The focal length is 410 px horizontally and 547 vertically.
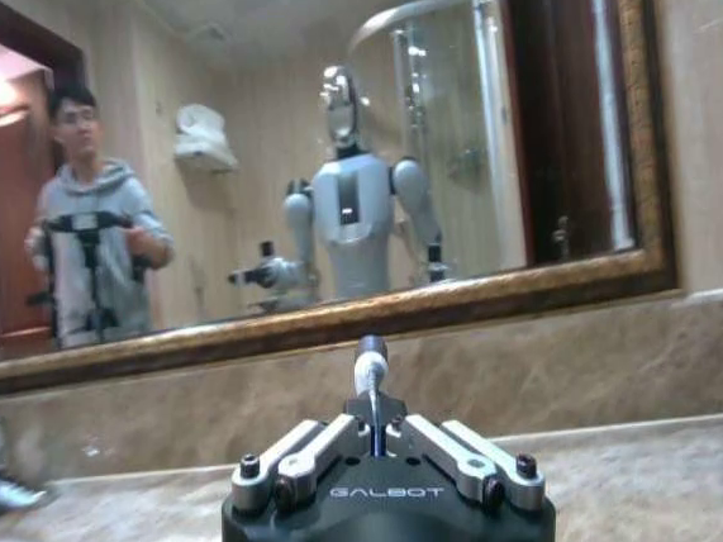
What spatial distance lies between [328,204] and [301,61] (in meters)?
1.007

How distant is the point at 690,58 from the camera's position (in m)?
0.439

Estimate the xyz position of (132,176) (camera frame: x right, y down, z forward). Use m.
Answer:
(-0.693, -0.213, 1.226)

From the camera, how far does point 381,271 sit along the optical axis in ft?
3.502

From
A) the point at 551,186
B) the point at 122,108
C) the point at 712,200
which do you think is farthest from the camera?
the point at 122,108

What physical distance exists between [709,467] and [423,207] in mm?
749

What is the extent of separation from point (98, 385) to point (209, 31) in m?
1.451

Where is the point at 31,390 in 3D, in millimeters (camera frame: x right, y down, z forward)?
(-483, 131, 584)

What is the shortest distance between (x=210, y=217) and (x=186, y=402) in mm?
1325

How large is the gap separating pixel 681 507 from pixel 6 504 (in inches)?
29.39

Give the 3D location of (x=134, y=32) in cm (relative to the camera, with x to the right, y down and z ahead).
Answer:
(-81.2, -64.0, 145.4)

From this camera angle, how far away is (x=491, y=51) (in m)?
1.319

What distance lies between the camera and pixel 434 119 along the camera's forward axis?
5.635ft

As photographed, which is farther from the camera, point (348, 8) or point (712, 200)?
point (348, 8)

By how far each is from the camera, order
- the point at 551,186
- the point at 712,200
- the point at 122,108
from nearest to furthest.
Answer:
the point at 712,200
the point at 551,186
the point at 122,108

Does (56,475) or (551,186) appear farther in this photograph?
(551,186)

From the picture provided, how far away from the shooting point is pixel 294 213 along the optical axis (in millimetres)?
1094

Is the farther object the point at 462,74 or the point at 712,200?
the point at 462,74

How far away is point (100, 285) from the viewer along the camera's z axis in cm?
114.4

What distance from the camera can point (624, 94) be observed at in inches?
17.87

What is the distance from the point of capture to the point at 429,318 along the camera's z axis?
44.2 centimetres

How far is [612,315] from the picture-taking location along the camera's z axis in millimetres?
405

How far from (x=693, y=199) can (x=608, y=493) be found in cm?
26.6
